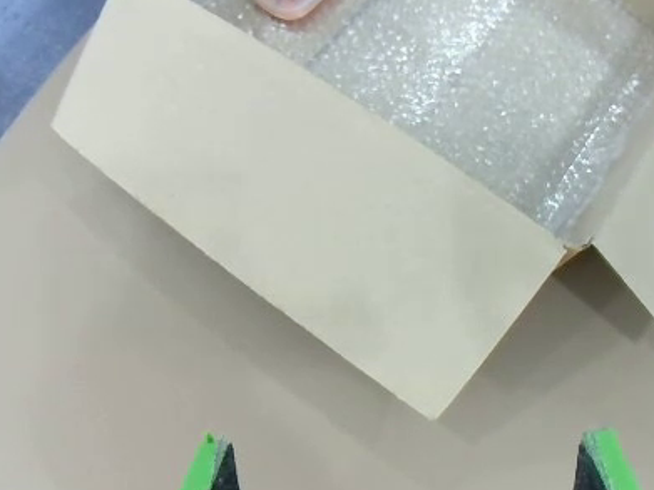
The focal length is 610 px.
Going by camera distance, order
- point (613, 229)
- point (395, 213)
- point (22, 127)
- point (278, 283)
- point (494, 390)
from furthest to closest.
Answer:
point (22, 127) > point (494, 390) > point (278, 283) > point (395, 213) > point (613, 229)

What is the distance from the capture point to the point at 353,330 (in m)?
0.353

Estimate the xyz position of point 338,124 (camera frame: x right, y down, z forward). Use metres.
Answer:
(0.006, -0.068, 0.336)

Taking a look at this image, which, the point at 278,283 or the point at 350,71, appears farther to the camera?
the point at 350,71

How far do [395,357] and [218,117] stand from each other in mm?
179

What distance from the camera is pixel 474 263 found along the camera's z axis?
322 mm

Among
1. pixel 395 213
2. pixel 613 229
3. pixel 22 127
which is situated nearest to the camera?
pixel 613 229

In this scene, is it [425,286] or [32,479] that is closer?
[425,286]

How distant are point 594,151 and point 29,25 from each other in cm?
167.0

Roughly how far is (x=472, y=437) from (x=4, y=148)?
0.437 m

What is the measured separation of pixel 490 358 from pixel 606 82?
0.231m

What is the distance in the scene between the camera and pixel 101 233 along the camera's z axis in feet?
1.437

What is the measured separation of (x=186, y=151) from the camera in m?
0.375

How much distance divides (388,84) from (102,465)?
13.60 inches

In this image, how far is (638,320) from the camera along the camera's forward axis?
391 millimetres

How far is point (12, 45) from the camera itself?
5.059 feet

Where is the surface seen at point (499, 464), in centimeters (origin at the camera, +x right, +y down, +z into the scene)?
(11.4, 14.7, 37.7)

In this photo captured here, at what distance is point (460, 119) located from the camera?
422 millimetres

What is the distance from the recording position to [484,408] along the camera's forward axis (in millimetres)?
387

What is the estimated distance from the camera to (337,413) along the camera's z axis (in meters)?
0.394

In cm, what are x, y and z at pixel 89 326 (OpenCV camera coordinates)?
(-17.6, 5.8, 42.2)

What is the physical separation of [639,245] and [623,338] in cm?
11.4
